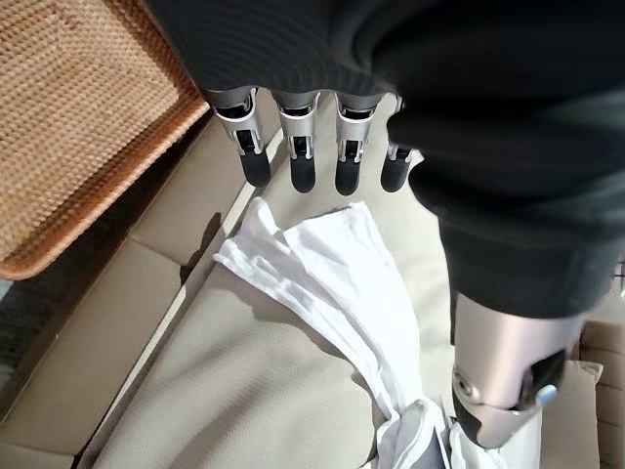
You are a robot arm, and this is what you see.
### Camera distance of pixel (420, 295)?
about 40.2 centimetres

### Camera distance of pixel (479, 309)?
about 6.2 centimetres

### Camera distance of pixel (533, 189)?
about 4.9 centimetres

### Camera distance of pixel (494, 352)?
about 6.4 centimetres

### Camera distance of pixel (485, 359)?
about 6.6 centimetres

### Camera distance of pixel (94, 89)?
about 38.8 centimetres

